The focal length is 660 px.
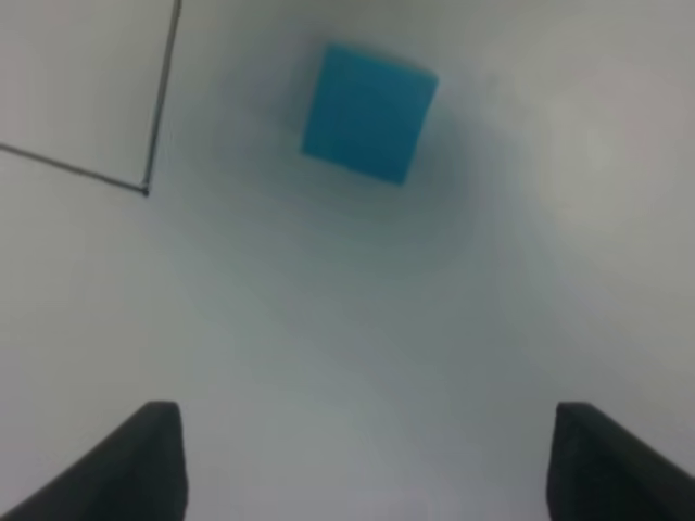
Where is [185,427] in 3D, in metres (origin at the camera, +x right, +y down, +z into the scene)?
(-0.086, 0.091, 0.354)

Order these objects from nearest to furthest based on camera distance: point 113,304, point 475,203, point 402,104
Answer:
point 402,104
point 475,203
point 113,304

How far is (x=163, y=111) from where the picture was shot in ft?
0.966

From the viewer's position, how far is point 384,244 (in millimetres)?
299

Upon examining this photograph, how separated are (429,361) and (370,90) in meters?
0.134

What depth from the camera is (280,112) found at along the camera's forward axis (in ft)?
0.936

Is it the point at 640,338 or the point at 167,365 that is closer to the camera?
the point at 640,338

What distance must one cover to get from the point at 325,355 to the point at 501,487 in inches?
4.36

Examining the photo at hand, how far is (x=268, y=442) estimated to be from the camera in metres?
0.348

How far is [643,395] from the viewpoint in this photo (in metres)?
0.302

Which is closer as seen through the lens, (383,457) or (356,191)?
(356,191)

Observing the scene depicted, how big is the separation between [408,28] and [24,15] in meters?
0.168

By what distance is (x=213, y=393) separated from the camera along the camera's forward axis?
0.344 meters

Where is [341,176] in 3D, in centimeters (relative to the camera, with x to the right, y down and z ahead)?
(-0.2, -3.6, 29.2)

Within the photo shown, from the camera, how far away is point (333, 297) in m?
0.312

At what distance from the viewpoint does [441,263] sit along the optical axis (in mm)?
297

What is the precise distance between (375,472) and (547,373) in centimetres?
10.4

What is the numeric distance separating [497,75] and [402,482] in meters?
0.206

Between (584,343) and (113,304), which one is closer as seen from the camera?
(584,343)

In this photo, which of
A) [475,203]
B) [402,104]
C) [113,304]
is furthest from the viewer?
[113,304]

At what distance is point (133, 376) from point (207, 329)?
5.3 cm

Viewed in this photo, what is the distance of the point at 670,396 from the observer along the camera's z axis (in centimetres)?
30.0

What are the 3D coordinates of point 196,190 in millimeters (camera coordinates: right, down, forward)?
(-69, -31, 305)
